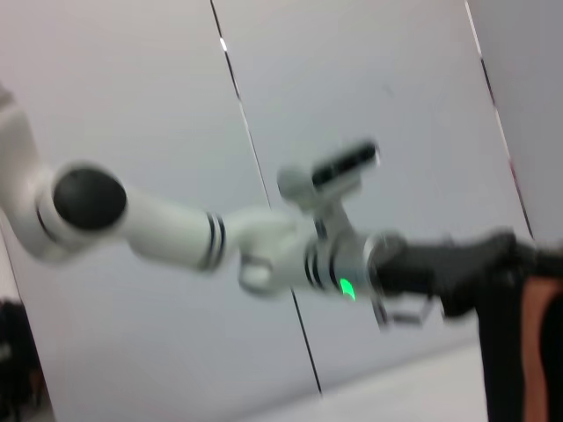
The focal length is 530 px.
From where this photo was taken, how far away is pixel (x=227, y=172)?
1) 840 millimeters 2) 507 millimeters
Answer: 1
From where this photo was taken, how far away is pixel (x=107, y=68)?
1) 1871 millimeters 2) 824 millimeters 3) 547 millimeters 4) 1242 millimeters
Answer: 2
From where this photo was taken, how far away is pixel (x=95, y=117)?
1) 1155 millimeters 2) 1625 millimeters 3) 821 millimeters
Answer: 3
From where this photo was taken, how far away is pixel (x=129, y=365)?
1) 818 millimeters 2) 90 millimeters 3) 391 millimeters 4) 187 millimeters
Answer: 1
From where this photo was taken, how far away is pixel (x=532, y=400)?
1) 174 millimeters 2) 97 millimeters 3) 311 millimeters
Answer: 3
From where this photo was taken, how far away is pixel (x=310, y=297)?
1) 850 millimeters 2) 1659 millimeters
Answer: 1
